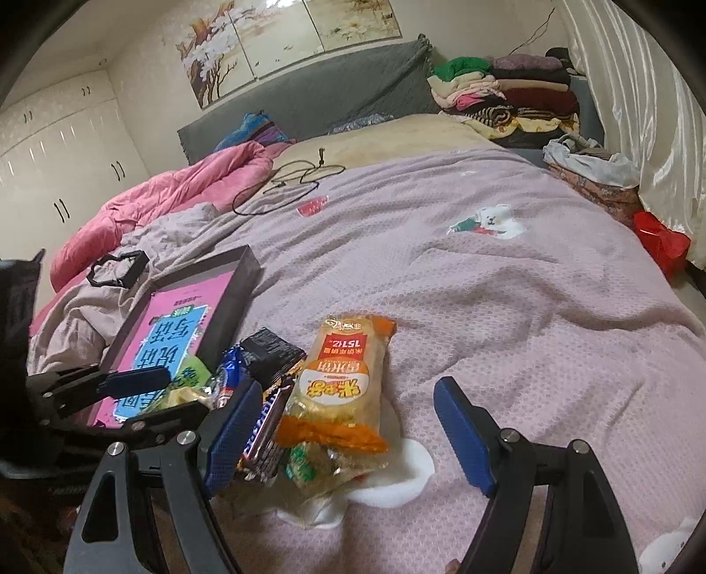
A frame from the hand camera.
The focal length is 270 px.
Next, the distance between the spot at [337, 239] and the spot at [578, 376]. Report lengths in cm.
28.8
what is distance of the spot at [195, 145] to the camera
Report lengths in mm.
1777
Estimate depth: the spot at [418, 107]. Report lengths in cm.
145.1
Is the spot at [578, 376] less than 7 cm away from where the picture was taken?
no
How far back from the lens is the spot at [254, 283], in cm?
32.4
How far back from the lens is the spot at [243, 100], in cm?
153.6
